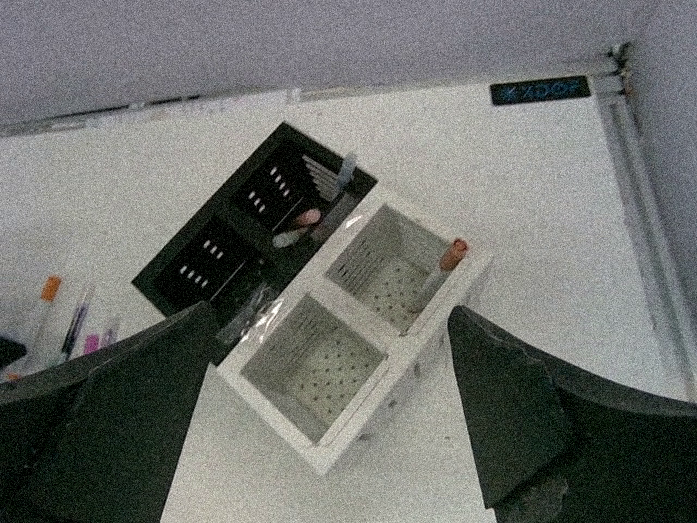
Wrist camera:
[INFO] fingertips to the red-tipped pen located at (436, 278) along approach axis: 12 cm
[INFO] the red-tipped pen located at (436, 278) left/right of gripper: Right
